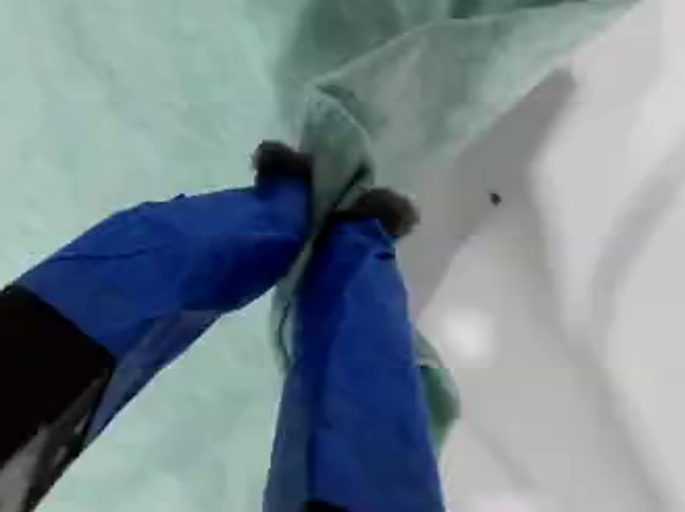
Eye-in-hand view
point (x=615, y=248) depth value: 11.5 inches
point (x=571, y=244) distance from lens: 11.6 inches
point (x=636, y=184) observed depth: 11.3 inches
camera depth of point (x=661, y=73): 11.0 inches
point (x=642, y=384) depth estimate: 11.6 inches
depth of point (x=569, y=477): 12.2 inches
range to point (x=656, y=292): 11.4 inches
